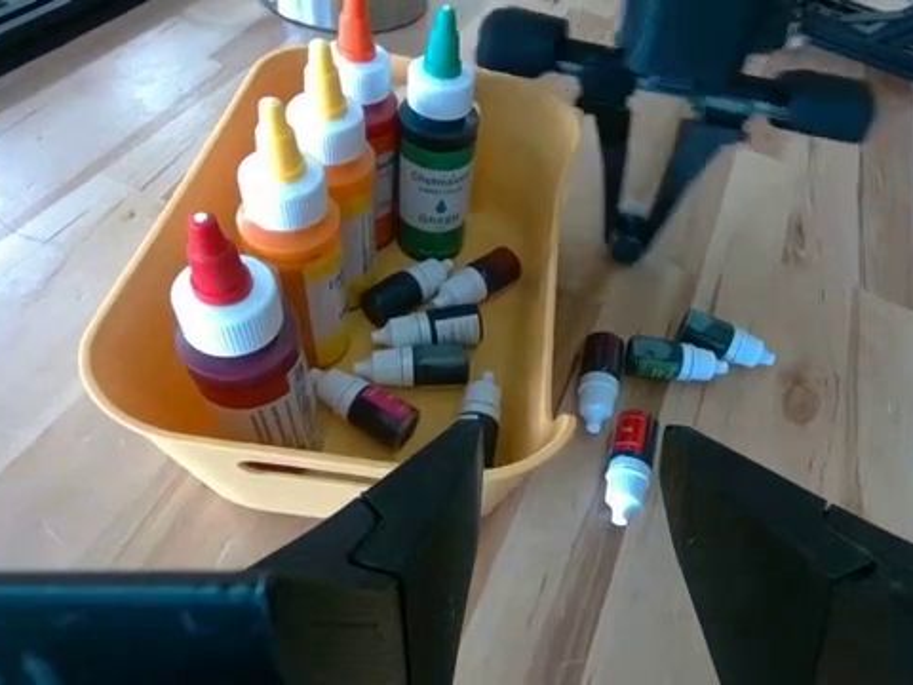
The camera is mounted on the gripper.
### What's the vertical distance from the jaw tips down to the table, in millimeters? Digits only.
142

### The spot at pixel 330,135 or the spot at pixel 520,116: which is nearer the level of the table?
spot at pixel 520,116

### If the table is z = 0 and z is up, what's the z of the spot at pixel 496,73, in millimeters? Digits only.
80

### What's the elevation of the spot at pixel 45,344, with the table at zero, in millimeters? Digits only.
0

